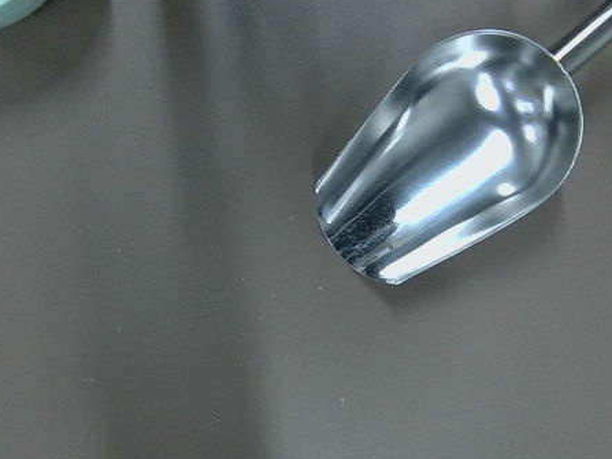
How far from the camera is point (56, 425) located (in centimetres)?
35.3

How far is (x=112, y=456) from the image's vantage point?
35.0cm

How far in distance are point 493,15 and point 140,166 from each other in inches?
8.57

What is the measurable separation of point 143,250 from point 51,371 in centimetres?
8.4

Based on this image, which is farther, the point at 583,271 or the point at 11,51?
the point at 11,51

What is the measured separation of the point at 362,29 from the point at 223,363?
0.204m

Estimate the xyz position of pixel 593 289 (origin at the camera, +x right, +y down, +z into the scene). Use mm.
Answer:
(159, 33, 344)

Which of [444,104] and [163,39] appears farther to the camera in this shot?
[163,39]

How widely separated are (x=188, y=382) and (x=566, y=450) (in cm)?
21.1

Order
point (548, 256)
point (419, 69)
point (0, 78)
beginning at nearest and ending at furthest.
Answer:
point (419, 69) → point (548, 256) → point (0, 78)

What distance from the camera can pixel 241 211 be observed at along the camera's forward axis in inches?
14.06

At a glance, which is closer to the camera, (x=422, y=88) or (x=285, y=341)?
(x=422, y=88)

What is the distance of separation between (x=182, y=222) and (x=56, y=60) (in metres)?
0.118

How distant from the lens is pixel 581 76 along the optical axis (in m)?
0.354

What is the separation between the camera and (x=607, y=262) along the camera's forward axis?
13.58 inches

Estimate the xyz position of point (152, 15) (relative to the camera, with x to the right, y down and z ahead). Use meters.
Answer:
(-0.087, -0.122, 0.368)

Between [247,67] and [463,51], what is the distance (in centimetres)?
12.1

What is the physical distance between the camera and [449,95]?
0.327 metres

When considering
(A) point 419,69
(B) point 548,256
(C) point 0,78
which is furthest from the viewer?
(C) point 0,78

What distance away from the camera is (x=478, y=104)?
1.073 ft

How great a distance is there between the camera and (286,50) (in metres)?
0.363

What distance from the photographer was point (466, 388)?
343 mm

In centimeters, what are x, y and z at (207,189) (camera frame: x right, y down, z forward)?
(-5.5, -2.2, 35.9)
